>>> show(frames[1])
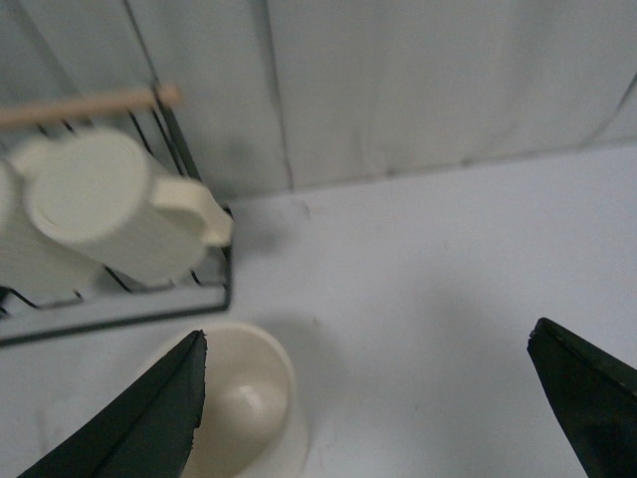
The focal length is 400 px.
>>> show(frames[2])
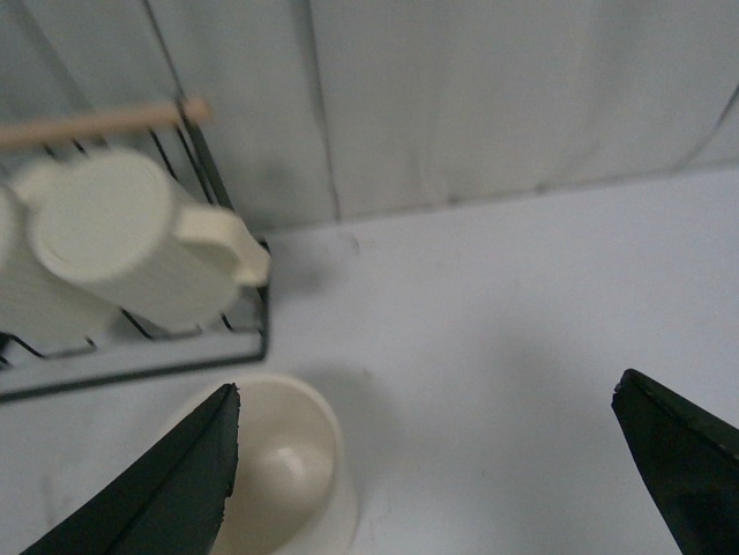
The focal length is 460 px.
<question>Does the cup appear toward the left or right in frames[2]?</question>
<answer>left</answer>
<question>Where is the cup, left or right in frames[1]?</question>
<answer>left</answer>
